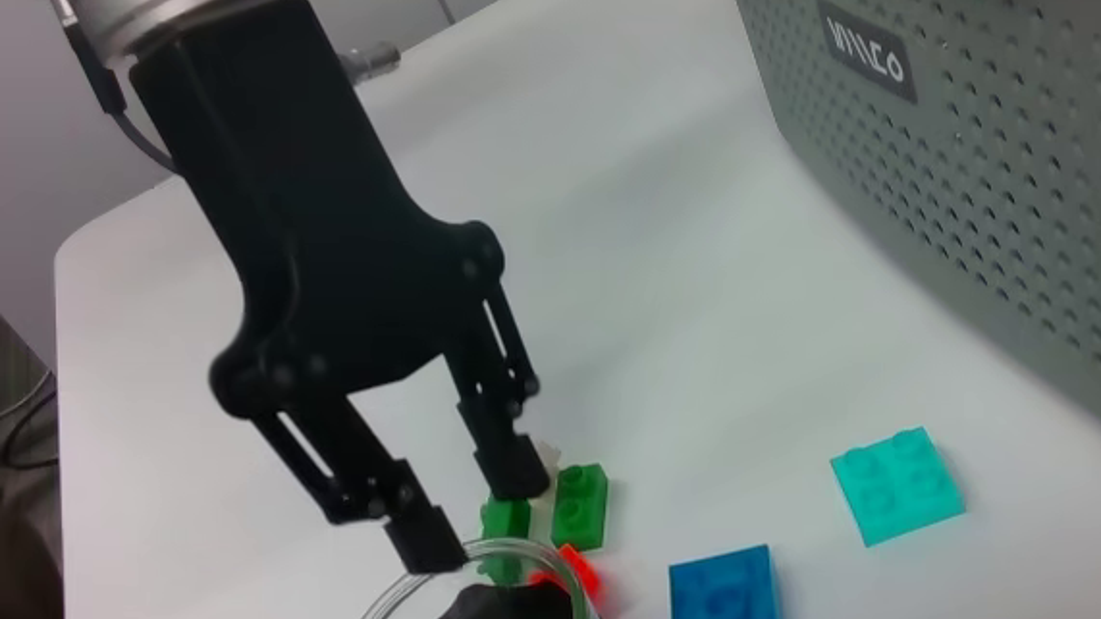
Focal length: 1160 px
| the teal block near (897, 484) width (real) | 3.1 centimeters |
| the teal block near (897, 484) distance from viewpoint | 36.2 centimeters |
